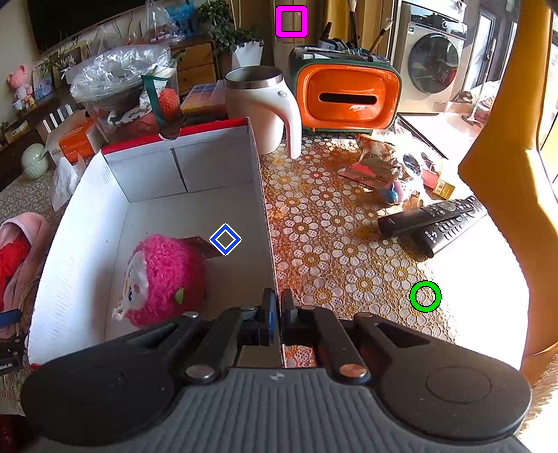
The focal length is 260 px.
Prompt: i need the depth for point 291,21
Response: 115.0 centimeters

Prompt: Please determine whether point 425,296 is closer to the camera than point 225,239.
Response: yep

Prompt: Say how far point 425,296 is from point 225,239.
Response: 24.3 centimeters

